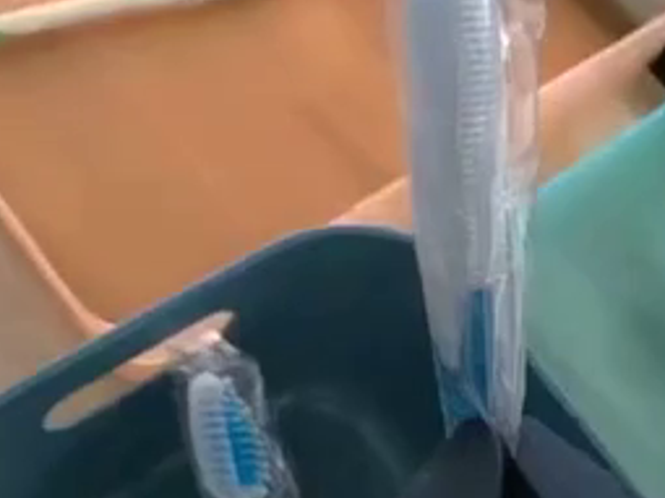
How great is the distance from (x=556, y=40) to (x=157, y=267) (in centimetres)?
18.4

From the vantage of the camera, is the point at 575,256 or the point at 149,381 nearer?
the point at 149,381

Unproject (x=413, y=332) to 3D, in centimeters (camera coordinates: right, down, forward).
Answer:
(2.2, 2.2, 22.0)

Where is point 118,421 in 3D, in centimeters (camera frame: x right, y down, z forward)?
(-5.1, 4.2, 21.0)

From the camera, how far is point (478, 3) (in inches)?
3.98

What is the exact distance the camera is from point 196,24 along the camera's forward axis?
322 millimetres

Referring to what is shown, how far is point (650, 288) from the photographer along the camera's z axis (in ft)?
0.975

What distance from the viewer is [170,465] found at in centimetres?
24.4

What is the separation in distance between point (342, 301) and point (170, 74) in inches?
5.25

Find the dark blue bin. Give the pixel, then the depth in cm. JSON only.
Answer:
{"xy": [262, 282], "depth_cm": 20.0}

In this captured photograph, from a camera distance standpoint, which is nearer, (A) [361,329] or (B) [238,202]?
(A) [361,329]

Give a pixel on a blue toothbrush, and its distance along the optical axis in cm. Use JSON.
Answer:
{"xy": [462, 121], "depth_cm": 10.1}

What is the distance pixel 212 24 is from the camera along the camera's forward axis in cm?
32.2

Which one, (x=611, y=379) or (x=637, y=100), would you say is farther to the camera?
(x=637, y=100)

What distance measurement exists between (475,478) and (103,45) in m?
0.264

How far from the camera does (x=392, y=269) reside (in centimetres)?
20.7

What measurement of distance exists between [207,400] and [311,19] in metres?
0.180

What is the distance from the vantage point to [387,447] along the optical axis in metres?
0.254

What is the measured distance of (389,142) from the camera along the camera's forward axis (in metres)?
0.309
